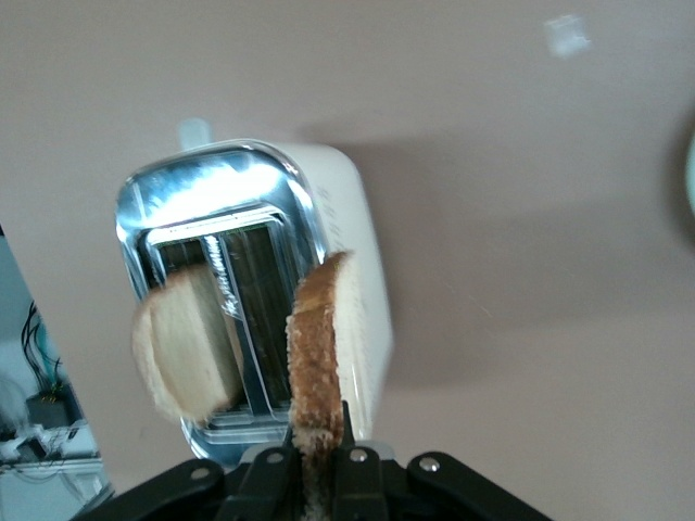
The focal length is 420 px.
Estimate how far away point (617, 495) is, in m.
0.47
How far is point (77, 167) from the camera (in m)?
0.49
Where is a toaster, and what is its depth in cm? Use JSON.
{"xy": [256, 211], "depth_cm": 26.7}
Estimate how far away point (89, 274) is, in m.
0.53
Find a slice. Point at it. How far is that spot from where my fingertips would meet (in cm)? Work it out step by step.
Where the fingertips would meet: at (324, 424), depth ≈ 16.4 cm
Slice: at (181, 350), depth ≈ 27.7 cm
Ahead = object depth − fingertip depth = 27.7 − 16.4 = 11.3 cm
Right of the fingertips ≈ -10.1 cm
Down from the fingertips ≈ -0.6 cm
Total distance = √(ahead² + right² + down²) = √(11.3² + (-10.1)² + (-0.6)²) = 15.2 cm
